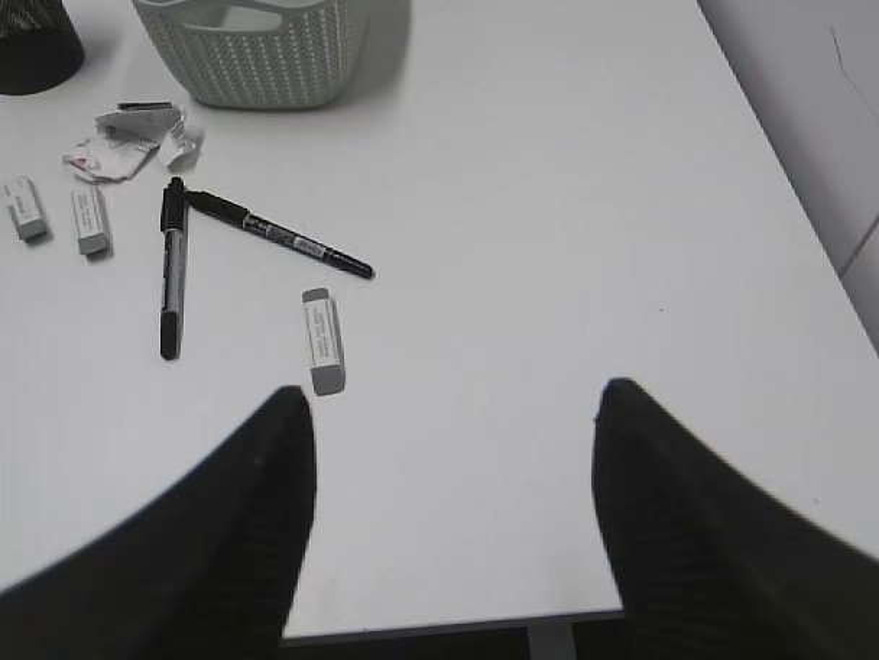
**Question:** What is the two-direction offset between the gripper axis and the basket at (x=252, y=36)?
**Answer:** Left: 12.6 centimeters and up: 2.9 centimeters

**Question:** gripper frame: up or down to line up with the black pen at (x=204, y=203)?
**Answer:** Down

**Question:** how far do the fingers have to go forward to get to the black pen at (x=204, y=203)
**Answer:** 34.7 centimeters

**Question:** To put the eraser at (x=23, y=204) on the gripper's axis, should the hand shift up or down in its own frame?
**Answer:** Down

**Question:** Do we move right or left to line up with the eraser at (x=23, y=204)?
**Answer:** Left

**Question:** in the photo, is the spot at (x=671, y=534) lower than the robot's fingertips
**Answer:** Yes

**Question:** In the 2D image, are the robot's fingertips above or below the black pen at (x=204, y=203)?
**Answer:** Below

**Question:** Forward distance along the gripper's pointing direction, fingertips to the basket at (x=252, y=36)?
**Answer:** 39.3 centimeters

